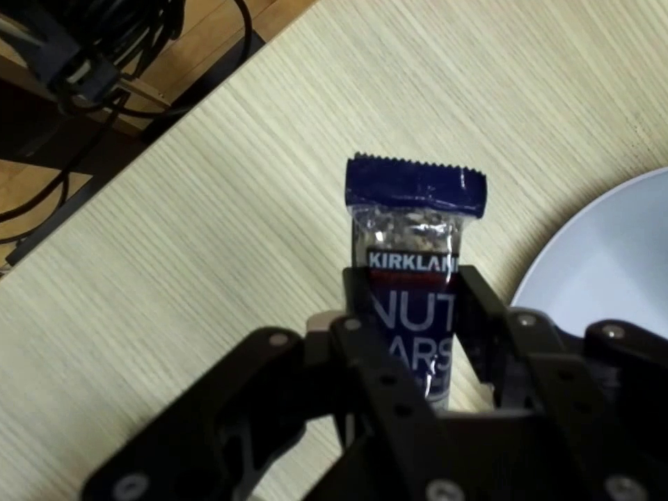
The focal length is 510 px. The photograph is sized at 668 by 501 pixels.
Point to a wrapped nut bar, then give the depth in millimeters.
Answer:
(412, 299), 153 millimeters

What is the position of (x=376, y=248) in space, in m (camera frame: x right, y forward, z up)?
(0.013, 0.154, 0.001)

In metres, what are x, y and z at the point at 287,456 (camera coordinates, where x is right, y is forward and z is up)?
(-0.028, 0.310, -0.126)

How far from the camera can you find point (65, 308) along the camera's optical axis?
0.950 ft

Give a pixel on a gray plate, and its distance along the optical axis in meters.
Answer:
[627,272], 0.321 meters

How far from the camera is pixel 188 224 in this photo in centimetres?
29.5

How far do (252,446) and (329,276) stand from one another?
0.657 feet

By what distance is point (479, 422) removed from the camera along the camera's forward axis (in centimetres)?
9.6

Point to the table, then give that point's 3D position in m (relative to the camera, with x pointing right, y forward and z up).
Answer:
(231, 223), at (-0.060, 0.297, 0.016)

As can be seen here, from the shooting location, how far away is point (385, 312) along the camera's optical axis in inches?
6.06

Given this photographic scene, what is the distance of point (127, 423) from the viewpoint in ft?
0.97

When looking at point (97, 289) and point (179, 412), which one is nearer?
point (179, 412)

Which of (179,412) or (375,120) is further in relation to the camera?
(375,120)

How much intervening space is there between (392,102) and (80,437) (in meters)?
0.27

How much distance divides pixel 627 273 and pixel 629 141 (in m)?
0.08

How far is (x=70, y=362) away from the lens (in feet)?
0.95

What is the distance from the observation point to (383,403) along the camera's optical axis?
0.297ft

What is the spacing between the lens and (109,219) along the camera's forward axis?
0.952 ft

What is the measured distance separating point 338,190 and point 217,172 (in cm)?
7.2

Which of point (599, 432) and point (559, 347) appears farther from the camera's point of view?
point (559, 347)
